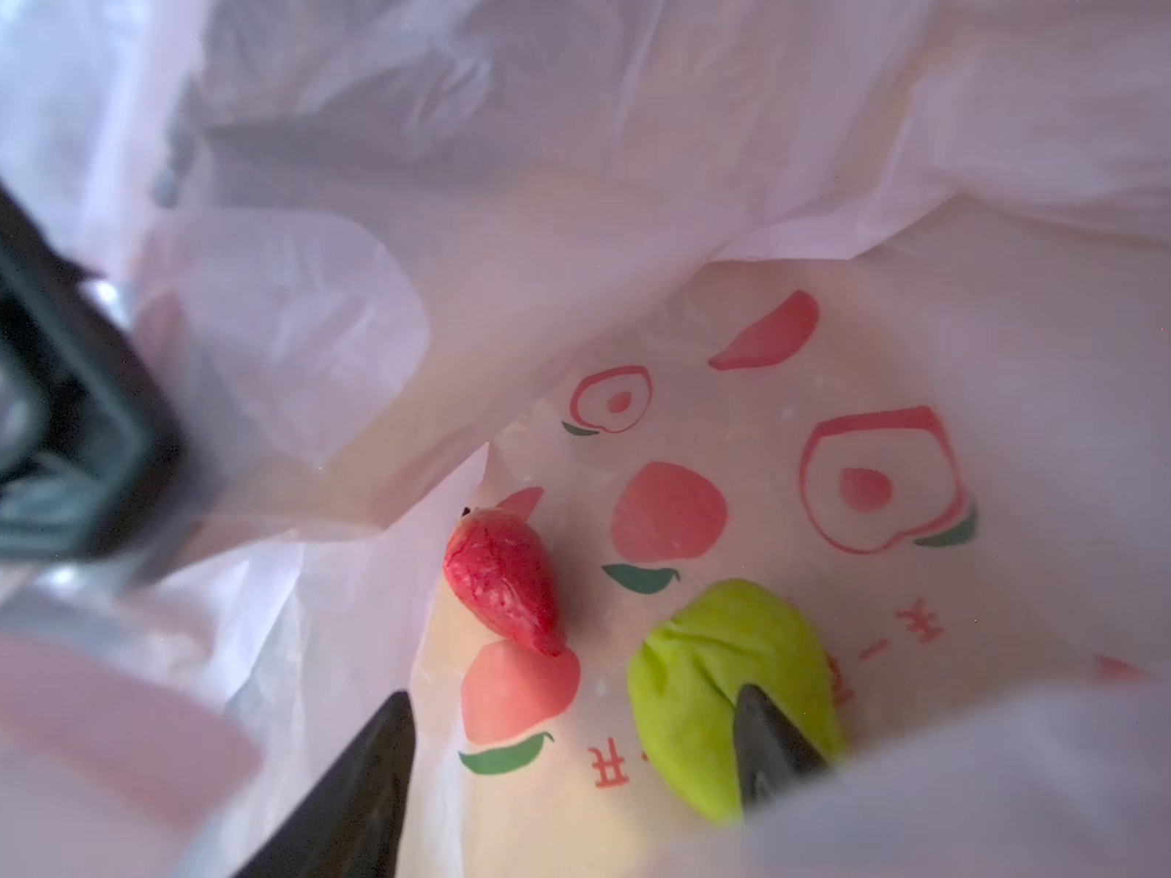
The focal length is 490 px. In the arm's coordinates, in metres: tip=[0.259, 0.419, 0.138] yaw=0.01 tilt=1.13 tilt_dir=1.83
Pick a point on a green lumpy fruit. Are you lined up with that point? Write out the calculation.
Green lumpy fruit: pixel (709, 668)
Spot straight below the gripper: (678, 742)
Offset right in the picture ≈ 0.012 m
Offset up in the picture ≈ 0.019 m
Picture right, in the arm's axes = (cos(yaw), sin(yaw)) = (cos(0.01), sin(0.01)) = (1.000, 0.010)
Picture up, in the arm's axes = (-sin(yaw), cos(yaw)) = (-0.010, 1.000)
Move = offset right × picture right + offset up × picture up = 0.012 × (1.000, 0.010) + 0.019 × (-0.010, 1.000) = (0.012, 0.019) m
Target = tip + move = (0.259, 0.419) + (0.012, 0.019) = (0.271, 0.438) m
Distance to move = √(0.012² + 0.019²) = 0.022 m
Lined up (within 0.02 m)? 0.022 ≥ 0.02, so no
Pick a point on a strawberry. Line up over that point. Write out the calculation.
Strawberry: pixel (500, 582)
Spot straight below the gripper: (678, 742)
Offset right in the picture ≈ -0.078 m
Offset up in the picture ≈ 0.063 m
Picture right, in the arm's axes = (cos(yaw), sin(yaw)) = (cos(0.01), sin(0.01)) = (1.000, 0.010)
Picture up, in the arm's axes = (-sin(yaw), cos(yaw)) = (-0.010, 1.000)
Move = offset right × picture right + offset up × picture up = -0.078 × (1.000, 0.010) + 0.063 × (-0.010, 1.000) = (-0.079, 0.062) m
Target = tip + move = (0.259, 0.419) + (-0.079, 0.062) = (0.180, 0.481) m
Distance to move = √((-0.079)² + 0.062²) = 0.100 m
Lined up already (within 0.02 m)? 0.100 ≥ 0.02, so no
